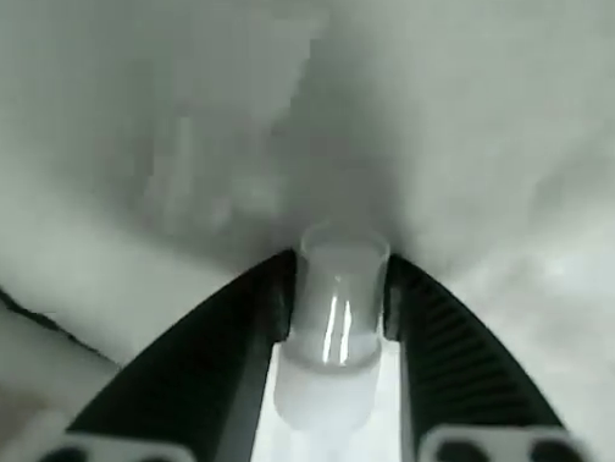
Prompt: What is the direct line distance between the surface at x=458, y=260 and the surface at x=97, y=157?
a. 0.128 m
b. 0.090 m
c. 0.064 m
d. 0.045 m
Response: b

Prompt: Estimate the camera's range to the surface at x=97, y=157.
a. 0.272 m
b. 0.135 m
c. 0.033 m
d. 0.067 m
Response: b

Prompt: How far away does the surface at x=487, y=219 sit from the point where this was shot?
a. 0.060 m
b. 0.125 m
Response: b

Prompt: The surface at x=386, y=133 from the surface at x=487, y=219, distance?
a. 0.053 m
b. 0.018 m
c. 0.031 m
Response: c

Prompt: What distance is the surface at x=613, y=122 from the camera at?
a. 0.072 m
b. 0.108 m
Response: b

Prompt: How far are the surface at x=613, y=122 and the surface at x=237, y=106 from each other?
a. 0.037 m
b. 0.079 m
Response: b

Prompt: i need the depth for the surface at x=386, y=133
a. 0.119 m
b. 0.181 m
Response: a

